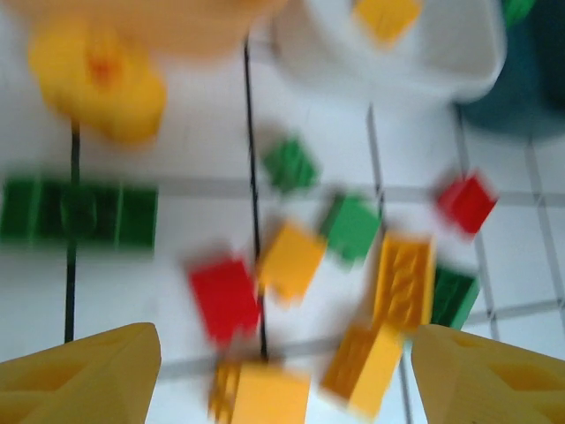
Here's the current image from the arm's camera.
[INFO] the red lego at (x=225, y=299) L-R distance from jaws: left by 3.1 centimeters
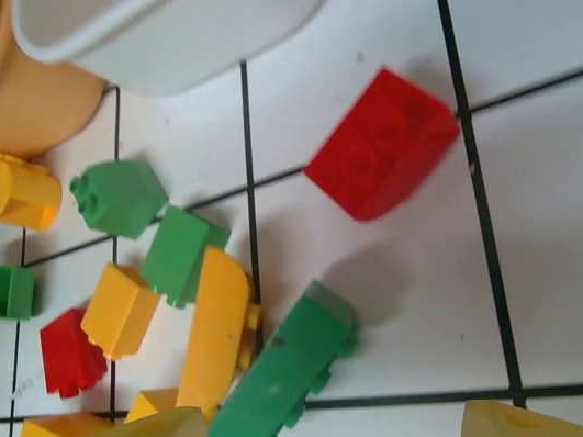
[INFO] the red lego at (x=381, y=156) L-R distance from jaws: right by 1.8 centimeters
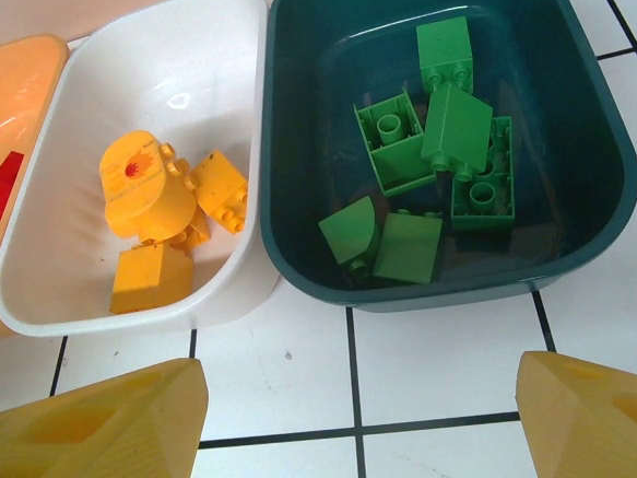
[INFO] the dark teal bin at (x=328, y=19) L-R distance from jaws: left by 1.8 centimeters
